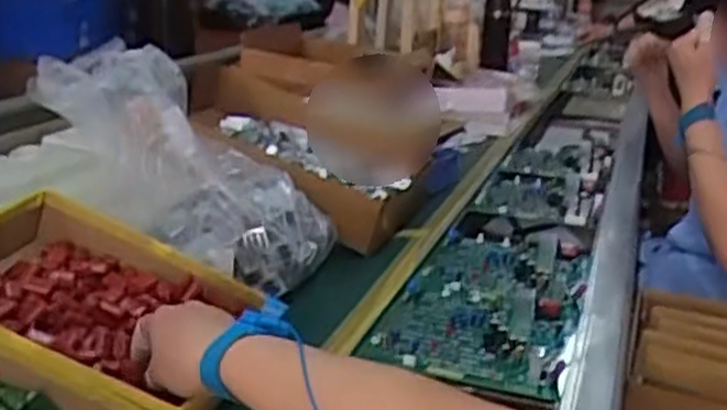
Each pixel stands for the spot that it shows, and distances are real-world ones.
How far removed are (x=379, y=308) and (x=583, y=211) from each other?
17.67 inches

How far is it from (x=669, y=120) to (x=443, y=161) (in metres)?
0.479

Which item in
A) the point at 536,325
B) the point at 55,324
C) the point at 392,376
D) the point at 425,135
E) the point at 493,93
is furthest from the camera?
the point at 493,93

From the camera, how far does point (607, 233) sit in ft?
3.873

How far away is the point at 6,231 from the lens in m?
0.707

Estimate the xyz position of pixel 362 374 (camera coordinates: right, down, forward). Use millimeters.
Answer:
(-1, 97, 481)

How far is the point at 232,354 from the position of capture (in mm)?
544

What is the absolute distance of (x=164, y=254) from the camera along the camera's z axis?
29.65 inches

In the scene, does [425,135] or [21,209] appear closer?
[21,209]

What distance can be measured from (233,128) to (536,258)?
44.9 centimetres

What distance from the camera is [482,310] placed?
89.1 cm

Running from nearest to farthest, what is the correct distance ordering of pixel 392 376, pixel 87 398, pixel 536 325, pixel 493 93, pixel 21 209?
pixel 392 376, pixel 87 398, pixel 21 209, pixel 536 325, pixel 493 93

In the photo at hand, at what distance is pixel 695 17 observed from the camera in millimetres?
1200

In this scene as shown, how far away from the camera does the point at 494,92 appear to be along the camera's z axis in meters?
2.055

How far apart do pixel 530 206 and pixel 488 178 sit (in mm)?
167

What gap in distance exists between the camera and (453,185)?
4.441 feet

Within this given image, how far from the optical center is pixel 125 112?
33.34 inches

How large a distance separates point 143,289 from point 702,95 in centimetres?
84.9

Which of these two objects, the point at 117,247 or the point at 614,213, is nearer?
the point at 117,247

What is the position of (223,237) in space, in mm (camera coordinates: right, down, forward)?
(-136, 32, 816)

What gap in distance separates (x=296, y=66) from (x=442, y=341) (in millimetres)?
940

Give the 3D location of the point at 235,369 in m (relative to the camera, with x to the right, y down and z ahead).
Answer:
(-0.081, 0.105, 0.534)

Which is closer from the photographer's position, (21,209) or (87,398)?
(87,398)
